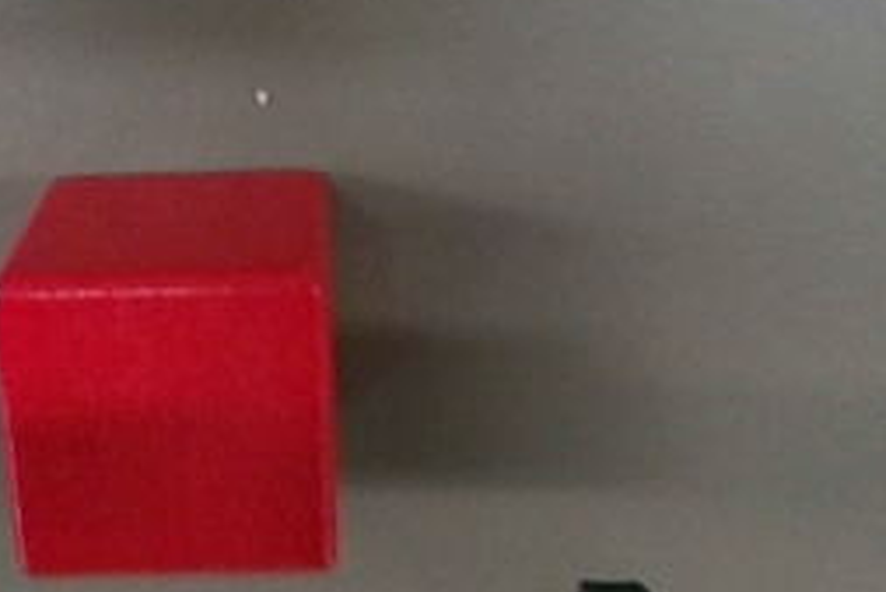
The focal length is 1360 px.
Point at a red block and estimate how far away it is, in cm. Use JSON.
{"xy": [162, 299], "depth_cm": 19.5}
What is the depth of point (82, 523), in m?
0.206
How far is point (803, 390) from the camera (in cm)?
24.6
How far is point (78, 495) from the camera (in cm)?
20.4
